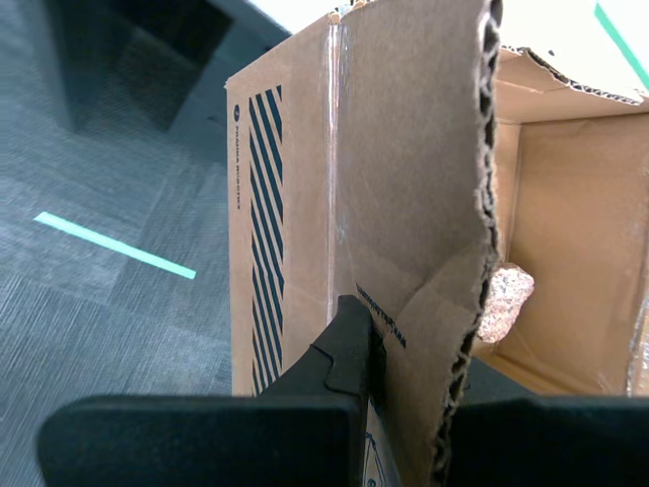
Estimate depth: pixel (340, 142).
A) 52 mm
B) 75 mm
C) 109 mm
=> C) 109 mm
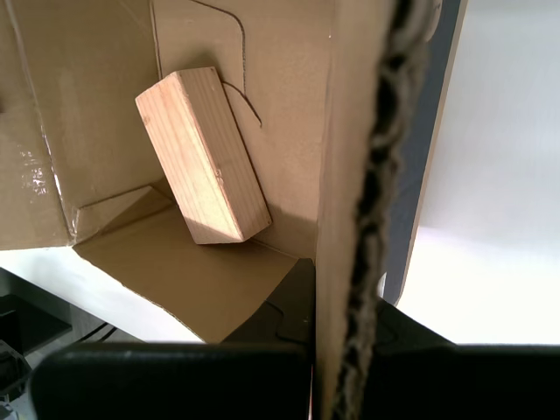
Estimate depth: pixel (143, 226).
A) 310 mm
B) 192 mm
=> A) 310 mm
